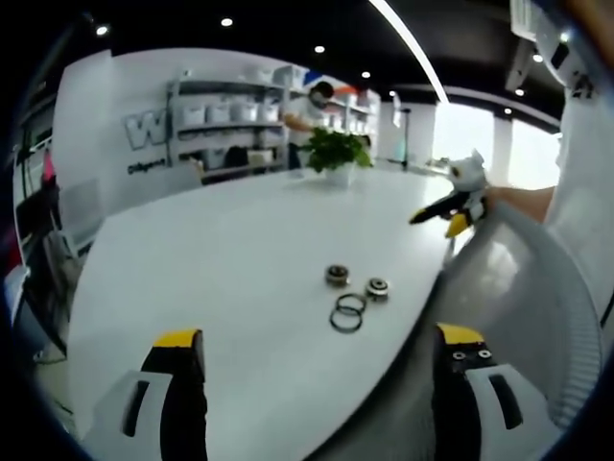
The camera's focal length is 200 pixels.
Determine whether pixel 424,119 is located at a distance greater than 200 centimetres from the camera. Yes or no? yes
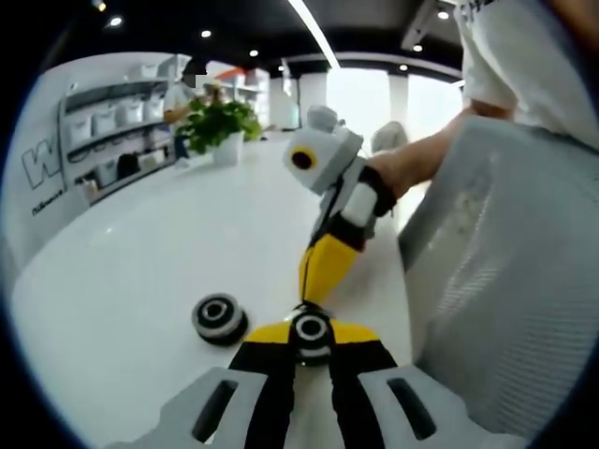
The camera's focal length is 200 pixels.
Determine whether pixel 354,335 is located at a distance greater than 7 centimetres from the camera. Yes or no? yes
